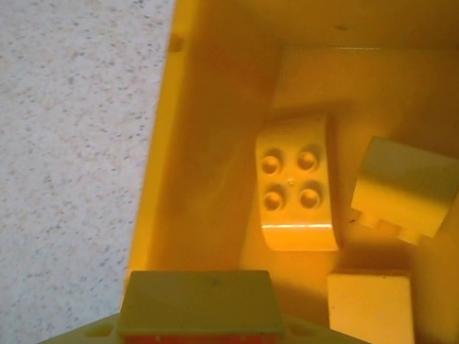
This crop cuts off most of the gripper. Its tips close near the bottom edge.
Needed: the hand-frame displacement taking the fingertips to the yellow brick @ (203, 305). Roughly is fine.
Answer: 0mm right / 18mm up / 10mm back
